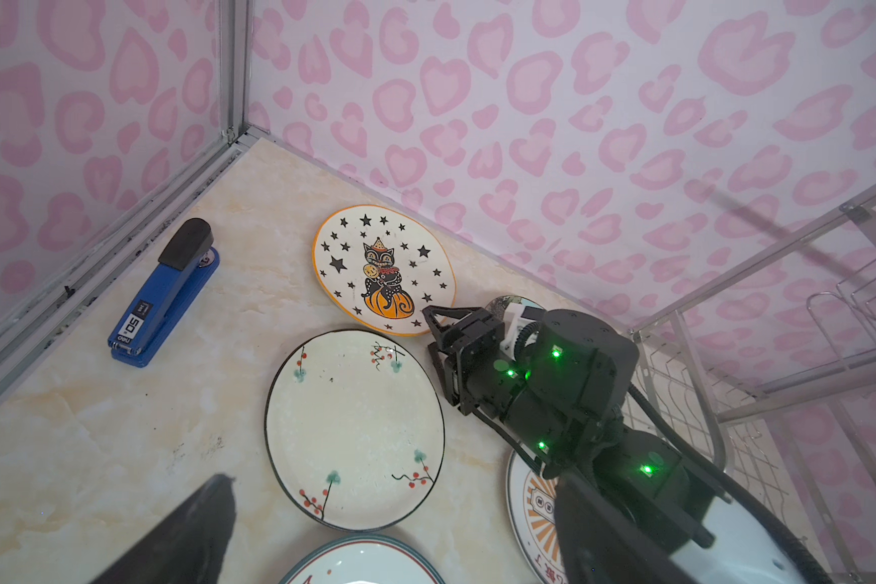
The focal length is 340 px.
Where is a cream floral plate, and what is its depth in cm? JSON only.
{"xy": [354, 416], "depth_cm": 38.2}
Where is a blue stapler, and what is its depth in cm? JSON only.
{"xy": [187, 267], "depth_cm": 35.0}
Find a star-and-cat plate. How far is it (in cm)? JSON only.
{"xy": [381, 265], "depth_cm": 50.7}
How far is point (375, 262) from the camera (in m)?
0.505
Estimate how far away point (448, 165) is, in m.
0.568
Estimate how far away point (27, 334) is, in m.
0.344
